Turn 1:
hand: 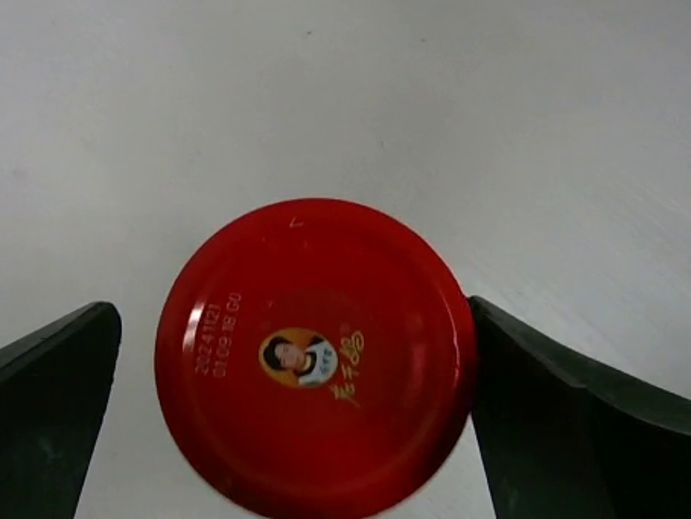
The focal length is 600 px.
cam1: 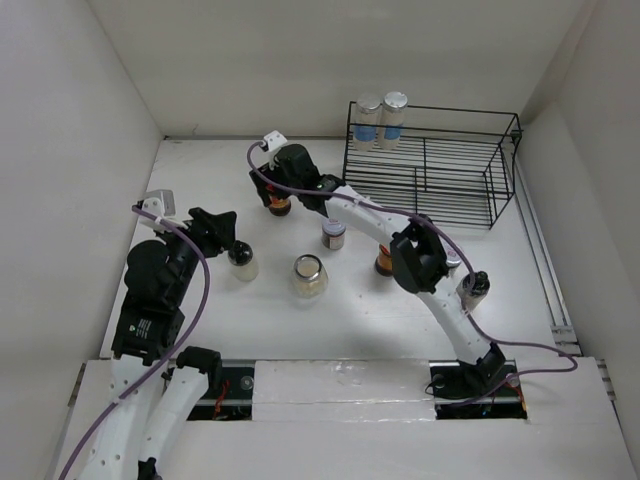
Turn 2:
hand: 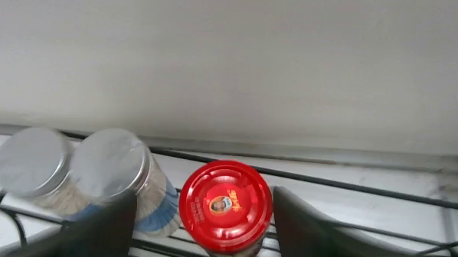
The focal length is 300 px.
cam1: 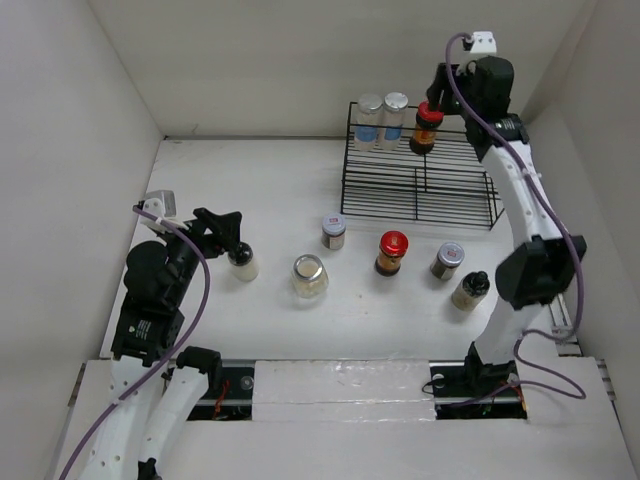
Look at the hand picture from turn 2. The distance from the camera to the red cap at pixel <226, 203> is twenty-two centimetres.
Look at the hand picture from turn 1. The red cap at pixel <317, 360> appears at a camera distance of twelve centimetres.
